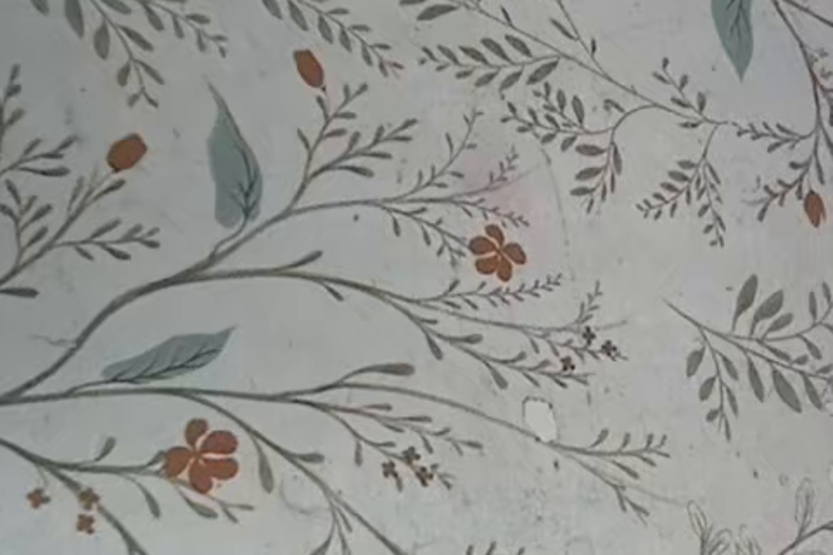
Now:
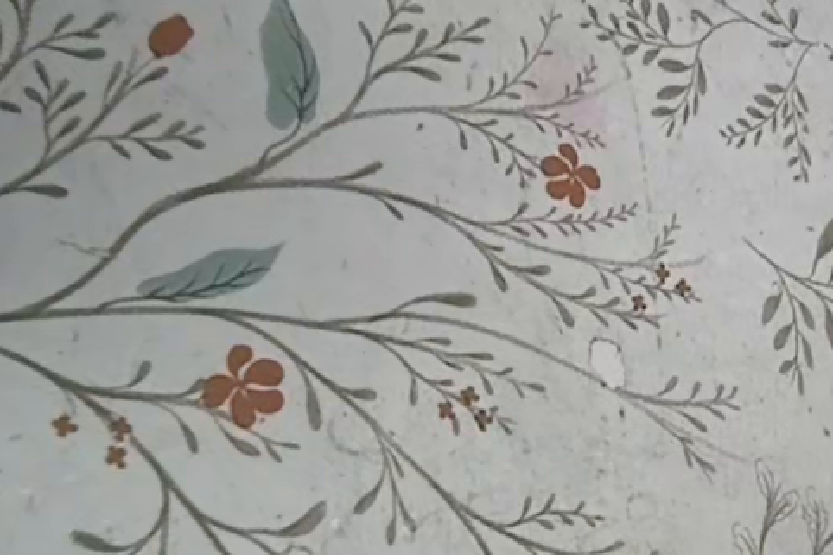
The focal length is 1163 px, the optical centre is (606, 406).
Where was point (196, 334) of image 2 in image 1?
[156, 411]
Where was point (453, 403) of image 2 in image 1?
[396, 462]
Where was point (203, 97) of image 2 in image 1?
[157, 204]
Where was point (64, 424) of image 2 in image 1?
[38, 496]
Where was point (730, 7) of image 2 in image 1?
[640, 95]
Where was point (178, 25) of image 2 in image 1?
[134, 142]
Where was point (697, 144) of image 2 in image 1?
[616, 218]
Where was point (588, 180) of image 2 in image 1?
[514, 256]
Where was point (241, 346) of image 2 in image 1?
[197, 420]
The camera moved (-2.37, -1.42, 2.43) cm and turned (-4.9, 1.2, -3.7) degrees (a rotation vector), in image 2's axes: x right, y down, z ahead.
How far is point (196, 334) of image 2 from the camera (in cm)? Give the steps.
Match in image 1: (156, 411)
Lens distortion: small
Corrected for the turn = (156, 411) rotated by (4.9, -1.2, 3.7) degrees = (130, 281)
Parallax in x = 130 − 196 = -66 px
Pixels from centre = 130 − 606 = -476 px
Depth = (focal length × move right − pixels from centre × move ahead) / parallax = (1163 × (-2.37) − (-476) × 2.43) / (-66) = (-2756.31 − (-1156.68)) / (-66) = -1599.63 / (-66) = 24.2 cm
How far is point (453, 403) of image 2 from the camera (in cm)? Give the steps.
Match in image 1: (396, 462)
Lens distortion: small
Corrected for the turn = (396, 462) rotated by (4.9, -1.2, 3.7) degrees = (371, 348)
Parallax in x = 371 − 453 = -82 px
Pixels from centre = 371 − 606 = -235 px
Depth = (focal length × move right − pixels from centre × move ahead) / parallax = (1163 × (-2.37) − (-235) × 2.43) / (-82) = (-2756.31 − (-571.05)) / (-82) = -2185.26 / (-82) = 26.6 cm
